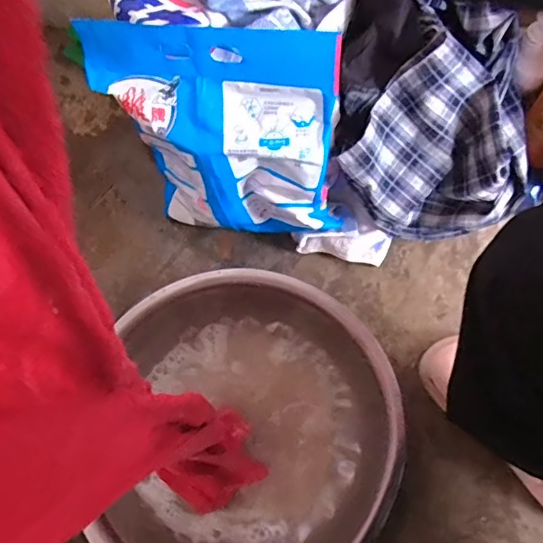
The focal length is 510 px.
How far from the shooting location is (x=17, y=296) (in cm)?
22.8

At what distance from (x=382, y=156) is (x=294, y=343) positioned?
260 mm

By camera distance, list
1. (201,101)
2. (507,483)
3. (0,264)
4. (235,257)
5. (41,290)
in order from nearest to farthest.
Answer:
(0,264) → (41,290) → (201,101) → (507,483) → (235,257)

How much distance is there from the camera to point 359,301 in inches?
27.13

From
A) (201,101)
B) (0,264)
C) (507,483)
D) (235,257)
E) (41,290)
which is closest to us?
(0,264)

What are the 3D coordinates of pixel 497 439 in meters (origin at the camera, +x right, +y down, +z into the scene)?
(0.230, 0.171, 0.517)

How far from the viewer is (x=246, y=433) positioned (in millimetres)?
618

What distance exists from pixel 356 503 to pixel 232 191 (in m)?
0.392

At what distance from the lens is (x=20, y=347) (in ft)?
0.786

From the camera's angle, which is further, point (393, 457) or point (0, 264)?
point (393, 457)

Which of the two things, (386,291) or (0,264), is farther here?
(386,291)

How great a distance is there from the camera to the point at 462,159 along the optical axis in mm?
641

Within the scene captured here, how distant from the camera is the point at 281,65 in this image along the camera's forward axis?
49.2 cm

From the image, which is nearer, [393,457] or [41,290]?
[41,290]

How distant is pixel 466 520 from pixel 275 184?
1.508ft

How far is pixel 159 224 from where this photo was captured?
0.731 meters

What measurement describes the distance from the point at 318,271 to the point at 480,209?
23.0cm

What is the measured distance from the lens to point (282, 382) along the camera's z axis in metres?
0.644

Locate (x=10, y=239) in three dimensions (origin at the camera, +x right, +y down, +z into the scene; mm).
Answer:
(-109, -14, 212)

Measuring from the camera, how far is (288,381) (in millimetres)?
644

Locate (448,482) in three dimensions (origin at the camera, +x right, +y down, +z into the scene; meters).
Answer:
(0.215, 0.257, 0.618)

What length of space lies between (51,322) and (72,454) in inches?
3.23

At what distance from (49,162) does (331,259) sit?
1.726ft
